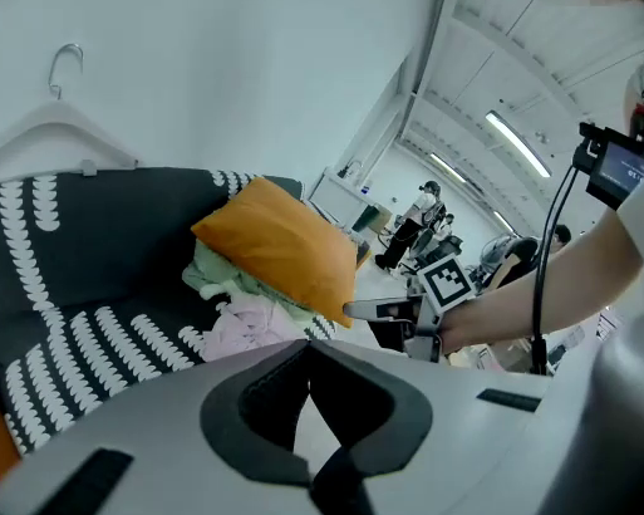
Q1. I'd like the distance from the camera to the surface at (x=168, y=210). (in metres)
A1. 0.379

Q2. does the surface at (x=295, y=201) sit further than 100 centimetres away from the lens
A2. No

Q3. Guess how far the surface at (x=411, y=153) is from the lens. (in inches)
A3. 165.9

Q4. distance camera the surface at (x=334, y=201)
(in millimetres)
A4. 1470

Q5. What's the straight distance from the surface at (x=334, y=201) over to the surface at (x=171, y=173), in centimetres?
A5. 122.8

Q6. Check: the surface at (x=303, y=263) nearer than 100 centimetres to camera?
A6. Yes

